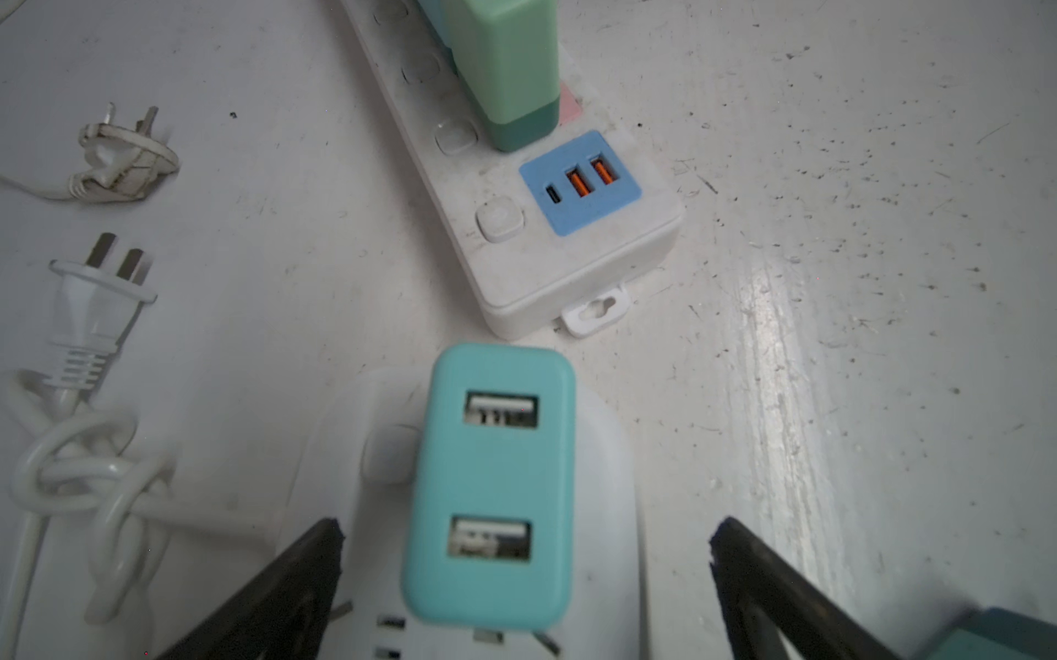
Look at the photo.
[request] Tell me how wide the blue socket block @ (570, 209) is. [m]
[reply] 0.03
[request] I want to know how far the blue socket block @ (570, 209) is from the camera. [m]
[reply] 0.13
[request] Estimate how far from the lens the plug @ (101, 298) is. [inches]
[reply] 6
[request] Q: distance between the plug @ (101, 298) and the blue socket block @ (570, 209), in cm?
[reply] 19
